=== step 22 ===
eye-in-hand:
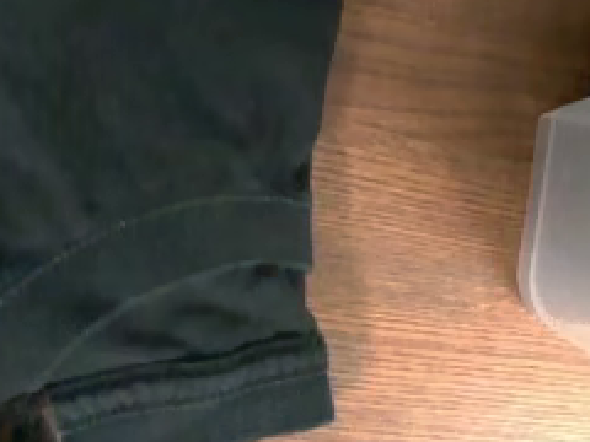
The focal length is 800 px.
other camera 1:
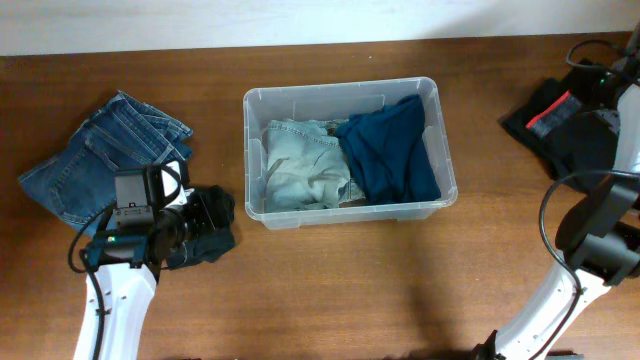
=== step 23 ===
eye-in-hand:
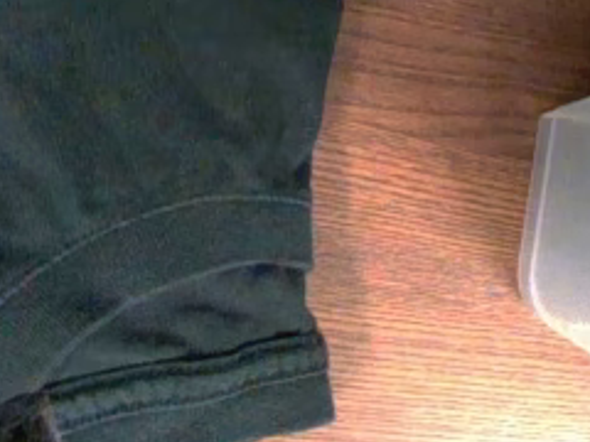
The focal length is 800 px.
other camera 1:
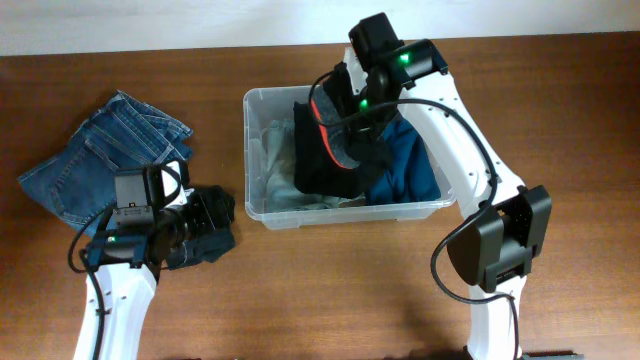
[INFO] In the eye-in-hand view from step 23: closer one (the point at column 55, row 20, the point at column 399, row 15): point at column 55, row 20
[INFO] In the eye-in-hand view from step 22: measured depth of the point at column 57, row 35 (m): 0.194
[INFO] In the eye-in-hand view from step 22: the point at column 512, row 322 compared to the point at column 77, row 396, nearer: point at column 77, row 396
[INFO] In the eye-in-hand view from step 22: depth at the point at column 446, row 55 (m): 0.244
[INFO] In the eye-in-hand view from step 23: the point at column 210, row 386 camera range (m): 0.209
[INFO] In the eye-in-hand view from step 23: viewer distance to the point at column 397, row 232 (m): 0.245
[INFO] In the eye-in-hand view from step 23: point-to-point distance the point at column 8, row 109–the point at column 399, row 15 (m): 0.112
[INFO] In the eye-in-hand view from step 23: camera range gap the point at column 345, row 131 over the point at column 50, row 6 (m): 0.047
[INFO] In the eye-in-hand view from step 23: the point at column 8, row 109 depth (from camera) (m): 0.191
